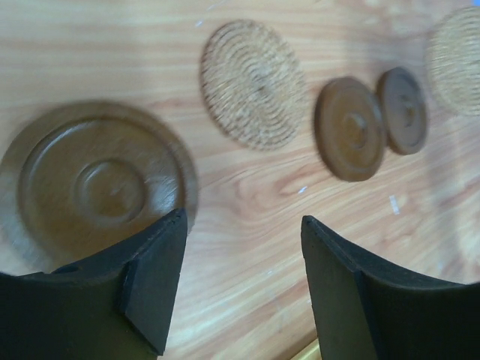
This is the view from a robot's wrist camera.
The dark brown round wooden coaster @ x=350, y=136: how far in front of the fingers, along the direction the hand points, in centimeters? 15.0 centimeters
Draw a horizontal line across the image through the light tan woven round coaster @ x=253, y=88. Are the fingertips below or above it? Below
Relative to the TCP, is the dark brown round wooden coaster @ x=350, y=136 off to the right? Yes
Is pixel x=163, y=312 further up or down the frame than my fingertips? Down
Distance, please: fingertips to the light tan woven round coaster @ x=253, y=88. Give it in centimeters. 13.1 centimeters
